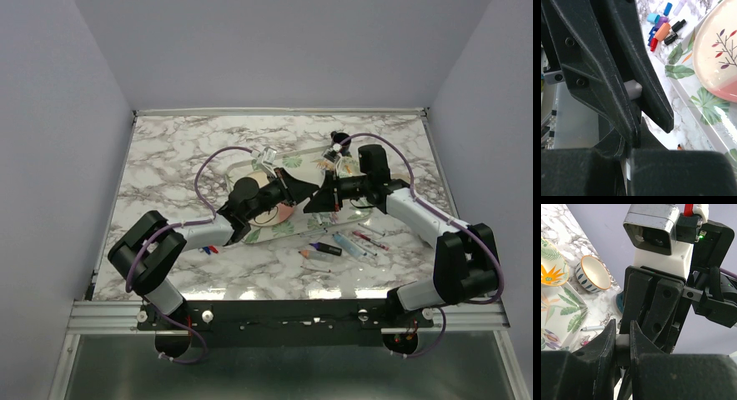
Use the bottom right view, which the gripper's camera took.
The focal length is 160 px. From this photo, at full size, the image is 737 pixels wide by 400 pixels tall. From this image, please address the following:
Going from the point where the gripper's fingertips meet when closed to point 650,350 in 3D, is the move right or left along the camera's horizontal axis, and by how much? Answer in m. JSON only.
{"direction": "right", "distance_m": 0.019}

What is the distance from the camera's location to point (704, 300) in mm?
221

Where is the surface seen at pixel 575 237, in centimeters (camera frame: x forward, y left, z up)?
(54.1, 21.9, 22.3)

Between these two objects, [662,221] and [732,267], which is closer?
[662,221]

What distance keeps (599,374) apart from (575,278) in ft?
1.395

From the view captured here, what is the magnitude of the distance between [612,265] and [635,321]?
567 mm

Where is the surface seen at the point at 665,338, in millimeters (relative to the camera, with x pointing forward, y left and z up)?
(173, -28, -39)

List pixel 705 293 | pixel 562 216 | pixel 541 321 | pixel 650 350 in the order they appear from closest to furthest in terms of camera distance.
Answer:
1. pixel 650 350
2. pixel 705 293
3. pixel 541 321
4. pixel 562 216

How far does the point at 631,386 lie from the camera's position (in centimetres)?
14.1

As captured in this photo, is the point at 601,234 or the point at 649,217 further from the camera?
the point at 601,234

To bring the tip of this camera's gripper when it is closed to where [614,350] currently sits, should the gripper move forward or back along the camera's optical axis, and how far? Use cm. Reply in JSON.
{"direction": "back", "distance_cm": 4.3}

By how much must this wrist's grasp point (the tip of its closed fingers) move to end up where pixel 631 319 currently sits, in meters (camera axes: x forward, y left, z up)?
(0.007, -0.006, 0.004)

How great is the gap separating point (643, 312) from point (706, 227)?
12.1 cm

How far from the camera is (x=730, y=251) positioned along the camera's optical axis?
54.2 cm

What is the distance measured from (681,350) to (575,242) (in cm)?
63.4

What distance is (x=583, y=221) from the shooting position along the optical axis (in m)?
0.637

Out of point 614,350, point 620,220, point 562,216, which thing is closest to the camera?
point 614,350

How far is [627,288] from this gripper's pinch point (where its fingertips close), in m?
0.034

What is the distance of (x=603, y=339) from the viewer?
0.312ft

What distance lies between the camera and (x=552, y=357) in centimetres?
3.3

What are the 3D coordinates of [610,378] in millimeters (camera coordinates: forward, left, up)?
(90, 16, -44)

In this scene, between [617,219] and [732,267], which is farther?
[617,219]

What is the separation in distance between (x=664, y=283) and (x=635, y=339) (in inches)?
2.58

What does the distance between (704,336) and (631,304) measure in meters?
0.633

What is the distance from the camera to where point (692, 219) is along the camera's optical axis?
0.122m

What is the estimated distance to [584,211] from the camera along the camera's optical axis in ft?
2.044

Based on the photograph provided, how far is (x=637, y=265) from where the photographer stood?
0.169 m
